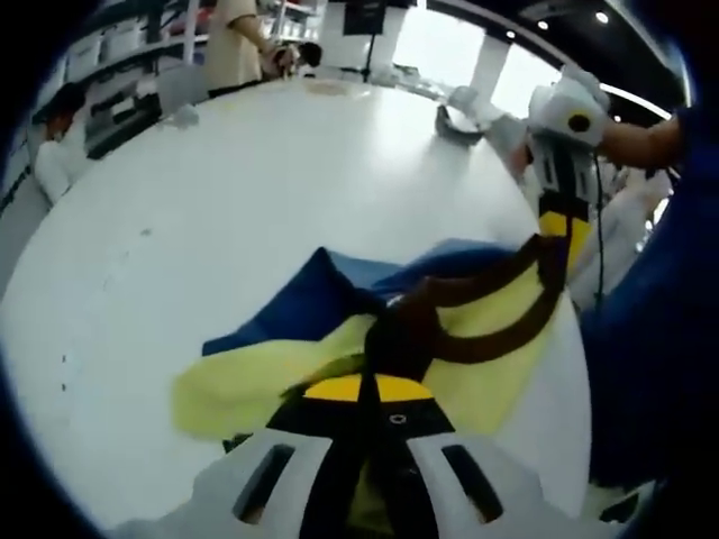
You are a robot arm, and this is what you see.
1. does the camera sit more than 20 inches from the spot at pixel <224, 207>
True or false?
false
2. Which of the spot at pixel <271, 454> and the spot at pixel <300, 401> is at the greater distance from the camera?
the spot at pixel <300, 401>
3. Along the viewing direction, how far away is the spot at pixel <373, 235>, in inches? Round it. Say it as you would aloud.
eleven inches
